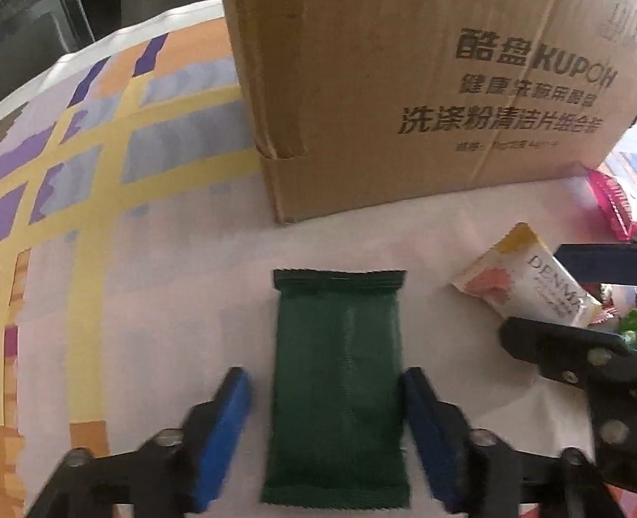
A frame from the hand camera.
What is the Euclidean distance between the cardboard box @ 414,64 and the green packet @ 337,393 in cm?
~11.3 cm
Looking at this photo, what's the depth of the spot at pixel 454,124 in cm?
~11.8 cm
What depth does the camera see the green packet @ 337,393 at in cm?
~10.7 cm
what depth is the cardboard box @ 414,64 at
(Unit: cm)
~9.0 cm
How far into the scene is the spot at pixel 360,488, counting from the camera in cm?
~9.2 cm
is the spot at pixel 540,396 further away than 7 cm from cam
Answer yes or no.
yes
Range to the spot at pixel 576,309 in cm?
~10.1 cm
